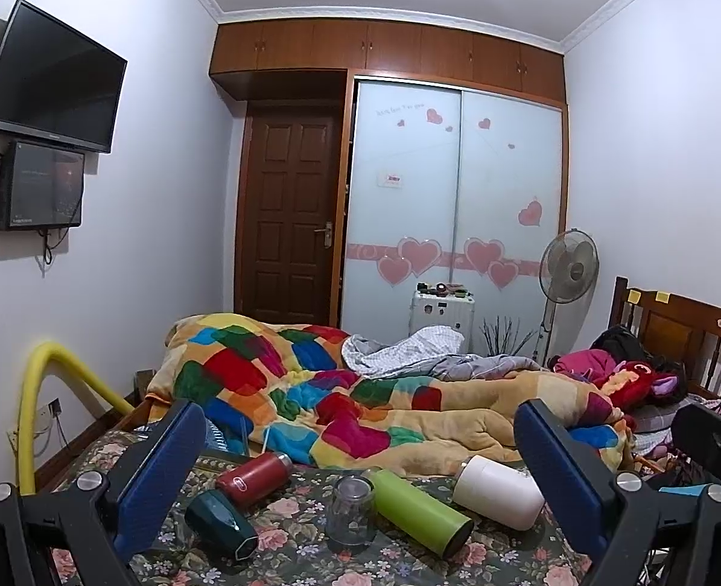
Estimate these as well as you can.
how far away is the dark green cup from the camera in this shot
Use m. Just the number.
0.371
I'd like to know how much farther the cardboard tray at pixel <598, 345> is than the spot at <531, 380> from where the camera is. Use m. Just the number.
No cardboard tray in view.
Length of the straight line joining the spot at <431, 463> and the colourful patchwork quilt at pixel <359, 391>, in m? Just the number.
0.354
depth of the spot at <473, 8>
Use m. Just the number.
1.807
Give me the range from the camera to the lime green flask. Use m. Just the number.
0.423
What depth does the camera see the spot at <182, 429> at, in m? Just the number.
0.093
